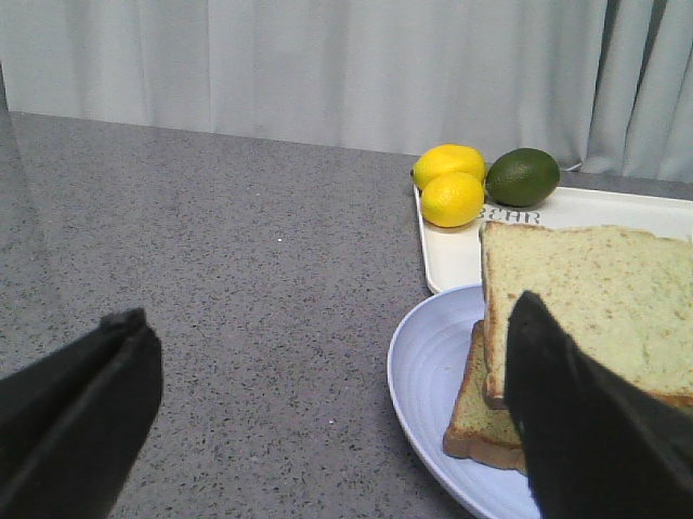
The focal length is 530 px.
The real-world width of the lemon at column 453, row 197 is close to 64 millimetres.
Taking depth into account, the plate at column 429, row 345 and the lemon at column 453, row 197 are 200 millimetres apart.
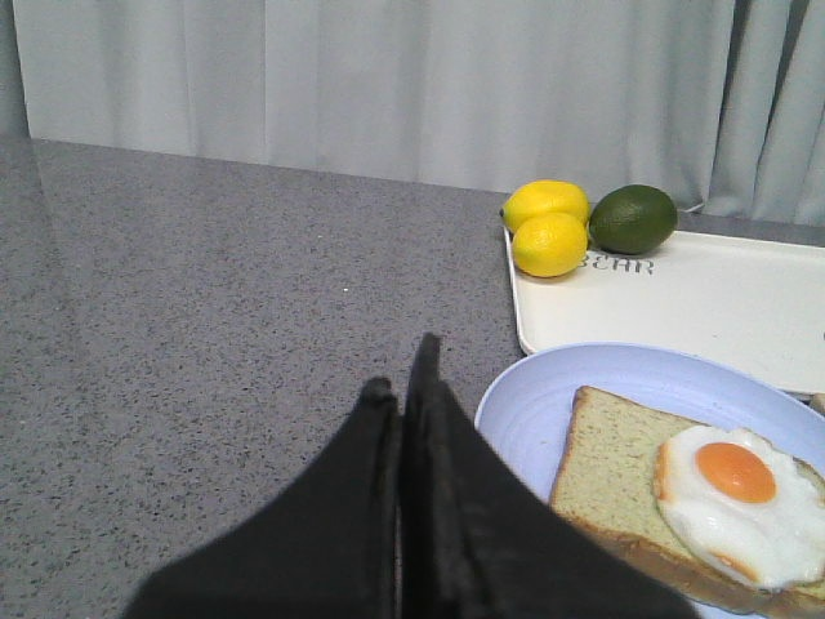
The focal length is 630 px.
Taking depth into account, the plate at column 522, row 415 and the tray at column 731, row 302 are 282 millimetres apart.
